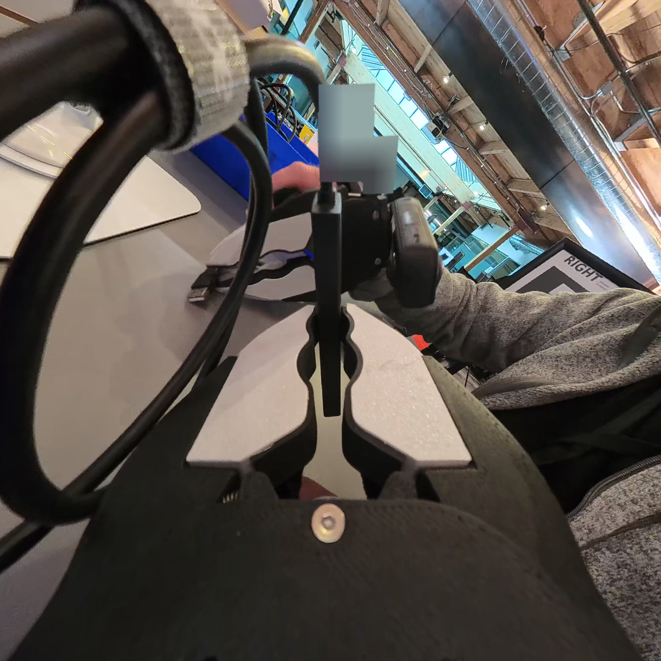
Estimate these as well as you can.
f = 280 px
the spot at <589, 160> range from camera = 318.0 cm
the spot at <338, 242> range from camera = 9.5 cm
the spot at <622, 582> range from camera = 18.9 cm
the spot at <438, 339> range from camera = 44.0 cm
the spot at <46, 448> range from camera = 10.7 cm
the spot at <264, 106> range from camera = 55.5 cm
